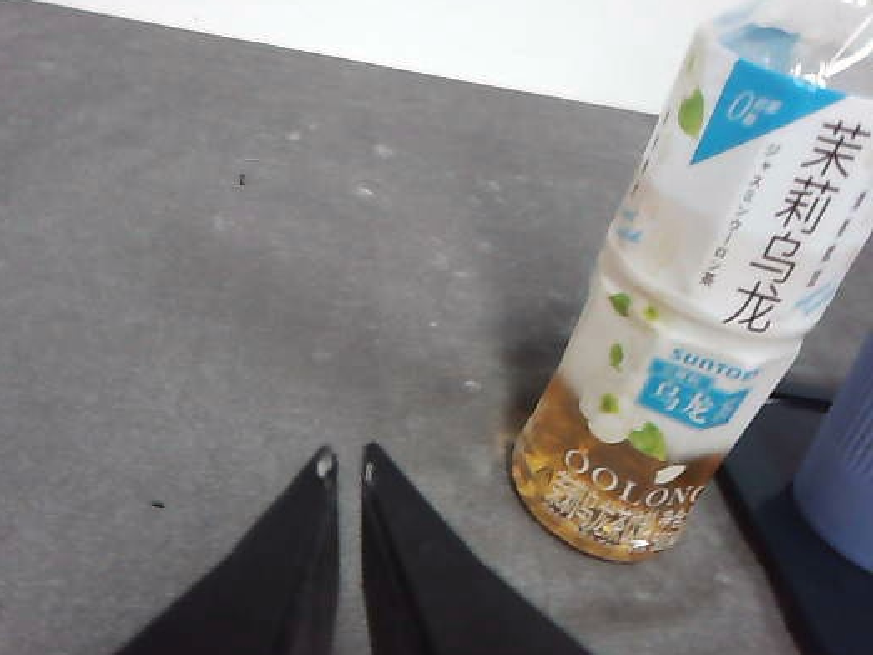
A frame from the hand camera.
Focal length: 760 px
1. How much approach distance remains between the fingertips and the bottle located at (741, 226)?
8.6 cm.
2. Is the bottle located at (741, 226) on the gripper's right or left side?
Right.
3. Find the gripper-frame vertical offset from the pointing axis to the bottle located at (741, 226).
Up 1.6 cm.
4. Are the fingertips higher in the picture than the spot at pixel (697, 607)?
Yes.
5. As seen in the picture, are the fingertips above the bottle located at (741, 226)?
No.
